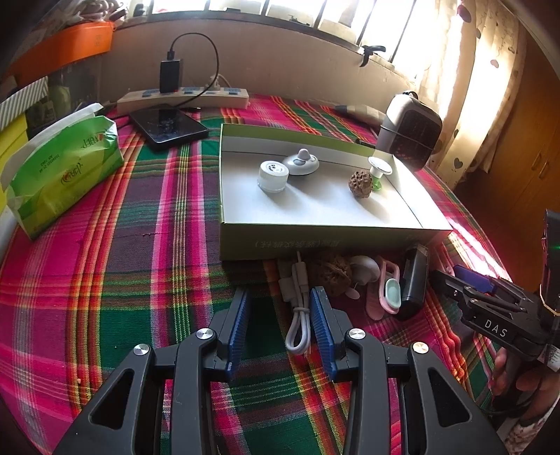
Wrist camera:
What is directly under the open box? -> tablecloth
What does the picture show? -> Black gripper fingers reach toward small objects beside an open green box with a white interior, on a plaid-covered table near a window.
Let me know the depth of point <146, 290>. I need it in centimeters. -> approx. 11.3 centimetres
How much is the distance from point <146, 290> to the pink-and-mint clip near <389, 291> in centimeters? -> approx. 15.8 centimetres
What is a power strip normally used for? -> plugging in electrical devices
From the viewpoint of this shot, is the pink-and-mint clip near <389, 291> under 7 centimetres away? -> no
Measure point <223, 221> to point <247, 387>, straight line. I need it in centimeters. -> approx. 9.1 centimetres
